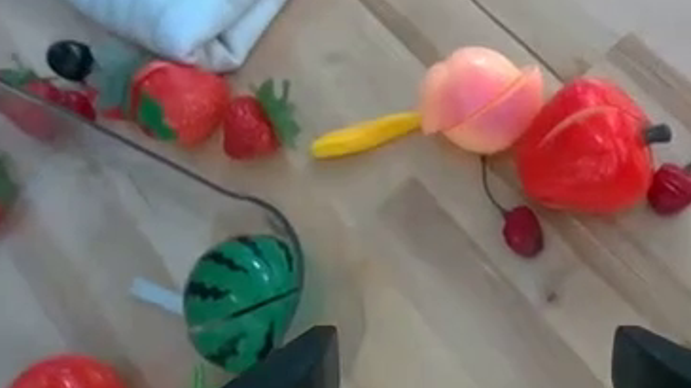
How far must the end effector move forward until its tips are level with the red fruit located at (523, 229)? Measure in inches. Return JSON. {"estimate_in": 7}
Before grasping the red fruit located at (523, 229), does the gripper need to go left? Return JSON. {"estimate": false}
